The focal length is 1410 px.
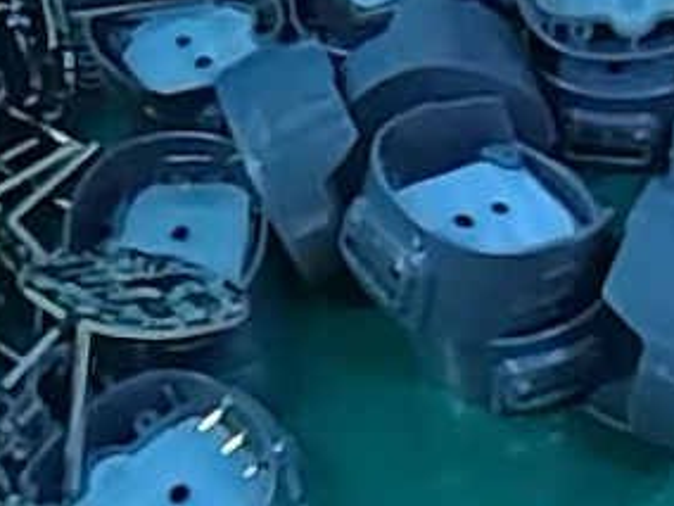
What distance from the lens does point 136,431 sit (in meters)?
0.161

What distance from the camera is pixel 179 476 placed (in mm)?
157

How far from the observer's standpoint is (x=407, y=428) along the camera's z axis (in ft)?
0.540

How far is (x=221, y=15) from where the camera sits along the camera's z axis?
0.195 metres

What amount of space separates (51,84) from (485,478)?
81 mm

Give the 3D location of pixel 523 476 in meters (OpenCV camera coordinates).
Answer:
(0.021, 0.025, 0.160)

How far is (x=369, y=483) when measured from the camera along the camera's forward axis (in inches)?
6.36

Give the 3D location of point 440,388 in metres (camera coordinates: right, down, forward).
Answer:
(0.012, 0.016, 0.166)

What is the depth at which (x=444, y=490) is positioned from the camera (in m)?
0.161

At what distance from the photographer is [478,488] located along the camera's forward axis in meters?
0.160

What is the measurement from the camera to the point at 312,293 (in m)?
0.176

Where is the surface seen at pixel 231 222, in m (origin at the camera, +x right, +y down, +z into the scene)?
(-0.013, -0.004, 0.177)

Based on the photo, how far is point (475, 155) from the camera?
0.166m
